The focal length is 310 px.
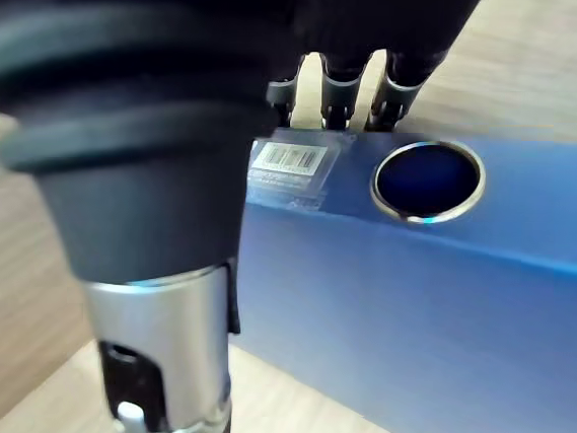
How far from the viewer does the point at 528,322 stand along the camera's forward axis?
8.8cm

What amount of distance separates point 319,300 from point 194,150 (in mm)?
118

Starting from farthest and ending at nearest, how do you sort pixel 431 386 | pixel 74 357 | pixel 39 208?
1. pixel 74 357
2. pixel 39 208
3. pixel 431 386

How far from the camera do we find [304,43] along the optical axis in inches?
2.95

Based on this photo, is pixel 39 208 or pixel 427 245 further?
pixel 39 208

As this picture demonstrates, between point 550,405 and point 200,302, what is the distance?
0.472 feet

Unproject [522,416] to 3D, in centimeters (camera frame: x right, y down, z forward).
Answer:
(9.6, 8.2, 12.2)

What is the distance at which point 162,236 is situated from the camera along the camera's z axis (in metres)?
0.043

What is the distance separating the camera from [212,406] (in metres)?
0.067

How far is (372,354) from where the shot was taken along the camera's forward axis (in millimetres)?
146

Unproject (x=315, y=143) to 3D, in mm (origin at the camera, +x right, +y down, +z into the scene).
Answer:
(12, -31, 128)

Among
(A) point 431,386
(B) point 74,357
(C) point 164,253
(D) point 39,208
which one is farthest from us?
(B) point 74,357

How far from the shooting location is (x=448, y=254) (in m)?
0.077

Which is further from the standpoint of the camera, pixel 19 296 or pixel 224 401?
pixel 19 296

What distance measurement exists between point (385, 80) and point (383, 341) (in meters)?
0.119

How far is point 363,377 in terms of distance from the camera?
0.162 m

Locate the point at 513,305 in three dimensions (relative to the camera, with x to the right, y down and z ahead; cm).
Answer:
(5.9, 2.3, 7.9)

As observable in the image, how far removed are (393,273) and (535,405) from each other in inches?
3.30

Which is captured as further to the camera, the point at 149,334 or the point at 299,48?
the point at 299,48

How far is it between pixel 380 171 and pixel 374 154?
0.052 ft

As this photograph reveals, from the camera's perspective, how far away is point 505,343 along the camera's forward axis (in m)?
0.111

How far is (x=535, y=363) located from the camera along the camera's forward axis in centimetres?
11.0

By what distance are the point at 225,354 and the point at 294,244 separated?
49 millimetres
